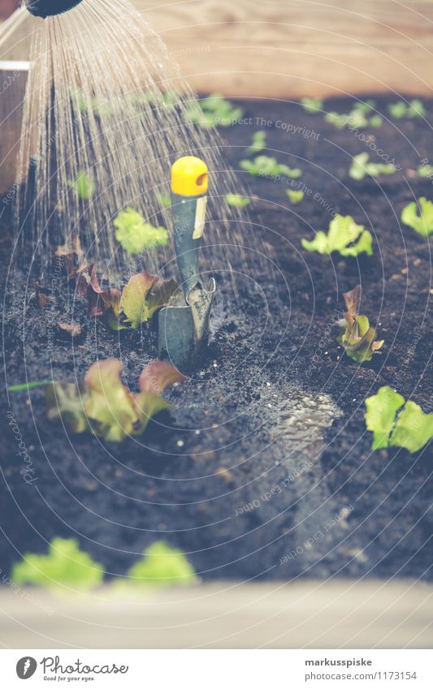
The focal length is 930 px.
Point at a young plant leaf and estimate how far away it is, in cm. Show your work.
Pixel: (59, 567)
Edges: (12, 568), (103, 567)
Size in pixels = √((103 - 12)² + (568 - 567)²) = 91 px
Real size ≈ 6.1 cm
Depth = focal length · real size / size in pixels = 930 · 6.1 / 91 = 62.3 cm
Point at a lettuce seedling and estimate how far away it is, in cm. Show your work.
Pixel: (110, 399)
Edges: (47, 412), (185, 378)
Size in pixels = √((185 - 47)² + (412 - 378)²) = 142 px
Real size ≈ 10.4 cm
Depth = focal length · real size / size in pixels = 930 · 10.4 / 142 = 68.1 cm
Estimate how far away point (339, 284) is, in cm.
88.5
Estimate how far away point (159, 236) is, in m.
0.873
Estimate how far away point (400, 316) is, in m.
0.845
